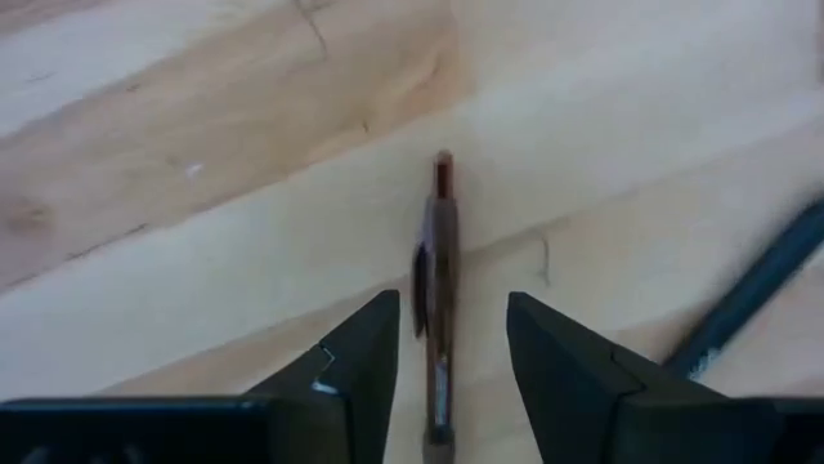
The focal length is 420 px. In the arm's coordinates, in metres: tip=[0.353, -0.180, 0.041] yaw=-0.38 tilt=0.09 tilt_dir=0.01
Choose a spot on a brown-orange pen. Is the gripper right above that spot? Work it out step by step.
Brown-orange pen: at (439, 258)
Where the gripper would land: (438, 266)
Gap right in the image ≈ 0.000 m
Gap up in the image ≈ 0.002 m
Image right, in the arm's axes = (cos(yaw), sin(yaw)) = (cos(-0.38), sin(-0.38)) = (0.929, -0.371)
Image up, in the arm's axes = (-sin(yaw), cos(yaw)) = (0.371, 0.929)
Move = gap right × image right + gap up × image up = 0.000 × (0.929, -0.371) + 0.002 × (0.371, 0.929) = (0.001, 0.002) m
Target = tip + move = (0.353, -0.180) + (0.001, 0.002) = (0.354, -0.178) m
Distance to move = √(0.001² + 0.002²) = 0.002 m
Lined up (within 0.02 m)? 0.002 < 0.02, so yes
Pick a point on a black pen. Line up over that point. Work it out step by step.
Black pen: at (760, 279)
Where the gripper would land: (438, 266)
Gap right in the image ≈ 0.111 m
Gap up in the image ≈ -0.006 m
Image right, in the arm's axes = (cos(yaw), sin(yaw)) = (cos(-0.38), sin(-0.38)) = (0.929, -0.371)
Image up, in the arm's axes = (-sin(yaw), cos(yaw)) = (0.371, 0.929)
Move = gap right × image right + gap up × image up = 0.111 × (0.929, -0.371) + (-0.006) × (0.371, 0.929) = (0.101, -0.047) m
Target = tip + move = (0.353, -0.180) + (0.101, -0.047) = (0.454, -0.227) m
Distance to move = √(0.101² + (-0.047)²) = 0.111 m
Already lined up (within 0.02 m)? 0.111 ≥ 0.02, so no
